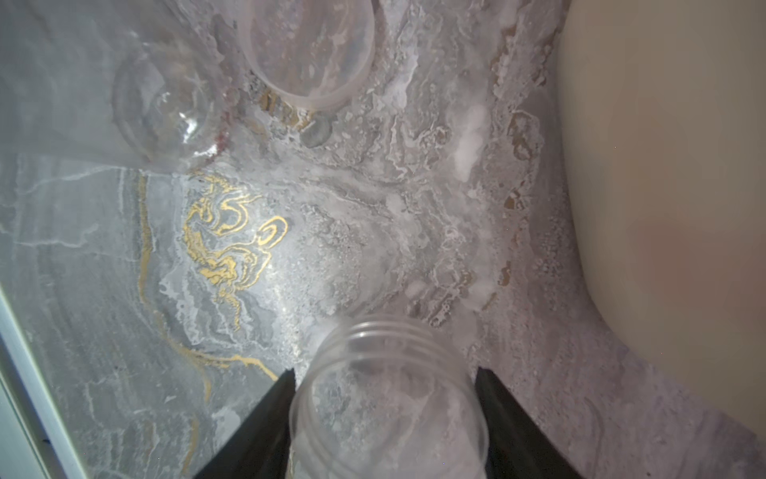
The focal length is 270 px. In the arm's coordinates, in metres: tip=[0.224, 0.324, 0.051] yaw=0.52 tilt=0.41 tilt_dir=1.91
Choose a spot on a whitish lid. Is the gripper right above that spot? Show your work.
Whitish lid: pixel (306, 54)
Going straight down, the gripper lands at: (379, 338)
Error right in the image: about -0.033 m
Error up in the image: about 0.124 m
Image right, in the arm's axes = (cos(yaw), sin(yaw)) = (cos(0.52), sin(0.52)) = (0.868, 0.497)
Image up, in the arm's axes = (-sin(yaw), cos(yaw)) = (-0.497, 0.868)
Move = error right * image right + error up * image up = -0.033 * (0.868, 0.497) + 0.124 * (-0.497, 0.868) = (-0.090, 0.091) m
Target = tip + move = (0.224, 0.324) + (-0.090, 0.091) = (0.134, 0.415) m
Length of the move = sqrt((-0.090)^2 + 0.091^2) = 0.128 m
Lined up (within 0.02 m)? 0.128 >= 0.02, so no
